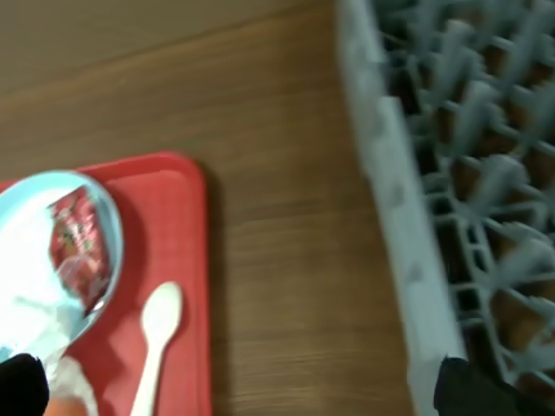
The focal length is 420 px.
Query: Sliding the light blue plate located at (10, 276) straight sideways out of the frame, which way is the shorter trip, left or right?
Result: left
Query: If the red wrapper were shoved to the left across the picture, would it head toward the edge or the middle?
Result: the edge
